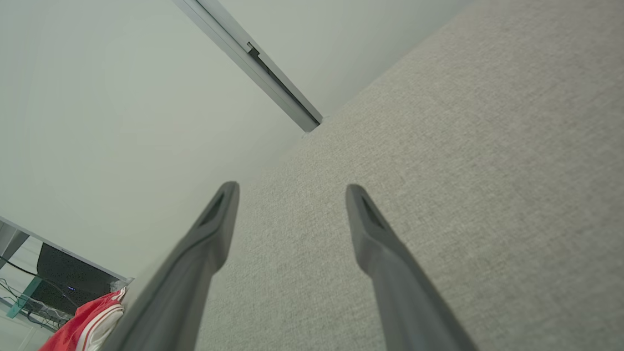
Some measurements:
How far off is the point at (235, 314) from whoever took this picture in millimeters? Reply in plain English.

In this image, the depth of the point at (235, 314) is roughly 244 mm.

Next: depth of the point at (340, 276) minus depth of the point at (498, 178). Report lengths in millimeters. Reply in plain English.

From the viewpoint, the point at (340, 276) is farther than the point at (498, 178) by approximately 29 mm.

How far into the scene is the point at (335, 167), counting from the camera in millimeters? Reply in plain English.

Seen from the camera, the point at (335, 167) lies at a depth of 288 mm.

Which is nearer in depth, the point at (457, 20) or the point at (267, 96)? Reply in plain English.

In this photo, of the point at (457, 20) and the point at (267, 96), the one closer to the camera is the point at (457, 20).

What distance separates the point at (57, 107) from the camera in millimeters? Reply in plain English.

The point at (57, 107) is at a depth of 633 mm.

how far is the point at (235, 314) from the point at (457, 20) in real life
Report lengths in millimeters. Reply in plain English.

From the point at (457, 20) to the point at (235, 314) it is 415 mm.

